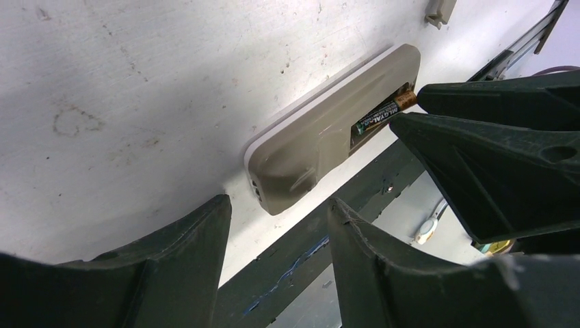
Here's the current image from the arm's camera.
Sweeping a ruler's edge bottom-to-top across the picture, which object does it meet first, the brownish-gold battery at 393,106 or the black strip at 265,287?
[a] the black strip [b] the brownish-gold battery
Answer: a
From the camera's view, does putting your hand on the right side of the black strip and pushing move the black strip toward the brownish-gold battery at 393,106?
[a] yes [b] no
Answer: b
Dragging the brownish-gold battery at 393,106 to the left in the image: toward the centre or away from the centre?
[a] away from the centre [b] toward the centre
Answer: b
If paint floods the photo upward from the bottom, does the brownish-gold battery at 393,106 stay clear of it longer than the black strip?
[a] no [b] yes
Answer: b
